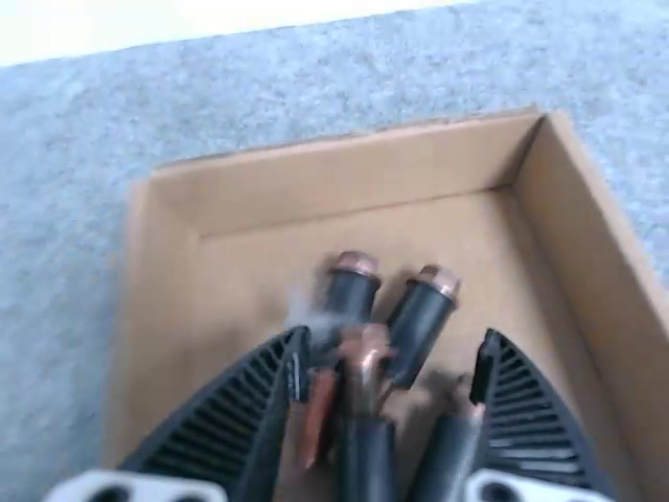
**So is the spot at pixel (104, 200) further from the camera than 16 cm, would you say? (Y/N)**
Y

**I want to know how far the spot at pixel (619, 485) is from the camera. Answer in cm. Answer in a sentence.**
The z-distance from the camera to the spot at pixel (619, 485) is 14.7 cm.

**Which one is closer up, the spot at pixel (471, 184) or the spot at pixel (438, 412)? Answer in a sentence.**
Of the spot at pixel (471, 184) and the spot at pixel (438, 412), the lower depth value goes to the spot at pixel (438, 412).

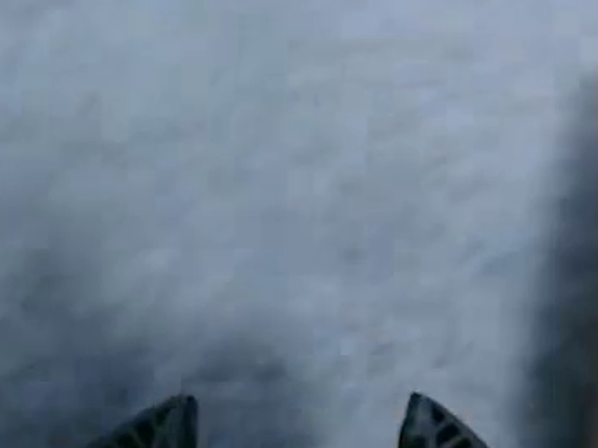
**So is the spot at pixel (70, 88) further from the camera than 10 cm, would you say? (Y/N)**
Y

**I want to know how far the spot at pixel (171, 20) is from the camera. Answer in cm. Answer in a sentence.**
The z-distance from the camera to the spot at pixel (171, 20) is 26.9 cm.

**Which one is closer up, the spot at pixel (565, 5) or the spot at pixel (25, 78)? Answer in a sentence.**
Of the spot at pixel (565, 5) and the spot at pixel (25, 78), the lower depth value goes to the spot at pixel (25, 78).

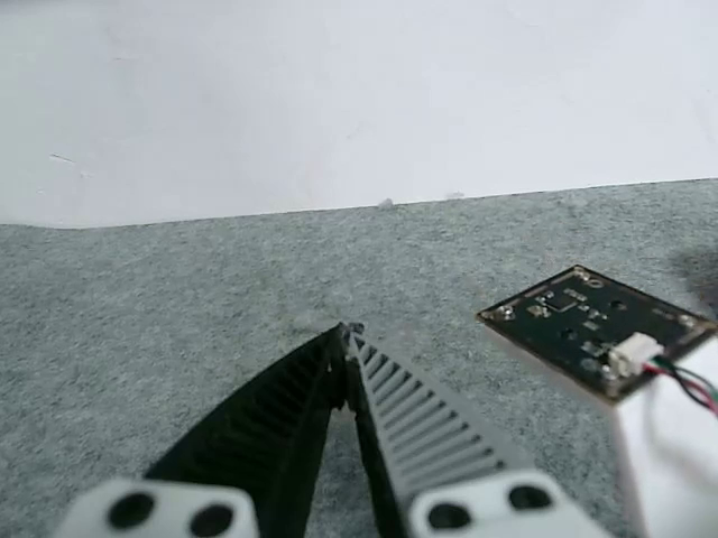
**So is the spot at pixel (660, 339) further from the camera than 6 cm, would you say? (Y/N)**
Y

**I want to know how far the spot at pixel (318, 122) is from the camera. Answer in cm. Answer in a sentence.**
The z-distance from the camera to the spot at pixel (318, 122) is 44.0 cm.

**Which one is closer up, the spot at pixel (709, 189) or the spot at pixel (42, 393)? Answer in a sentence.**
Of the spot at pixel (709, 189) and the spot at pixel (42, 393), the lower depth value goes to the spot at pixel (42, 393).

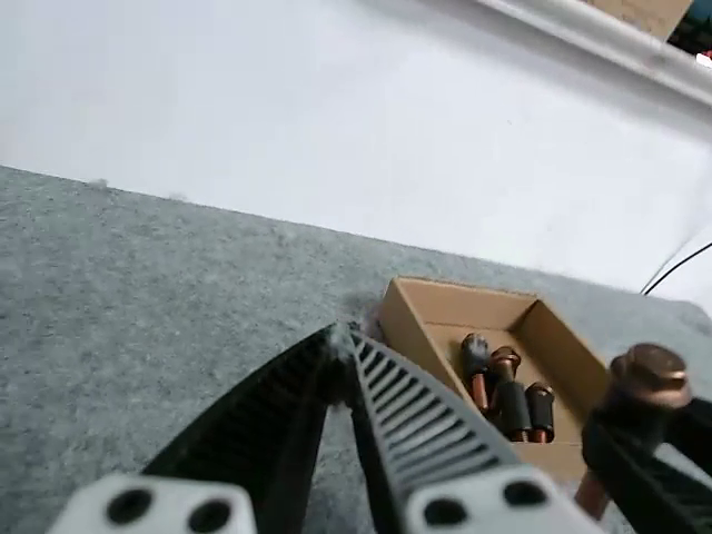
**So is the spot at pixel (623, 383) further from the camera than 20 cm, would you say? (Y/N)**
N

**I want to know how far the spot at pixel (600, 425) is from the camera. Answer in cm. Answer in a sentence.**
The z-distance from the camera to the spot at pixel (600, 425) is 13.8 cm.

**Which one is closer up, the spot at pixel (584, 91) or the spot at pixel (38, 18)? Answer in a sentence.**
Of the spot at pixel (584, 91) and the spot at pixel (38, 18), the lower depth value goes to the spot at pixel (38, 18).

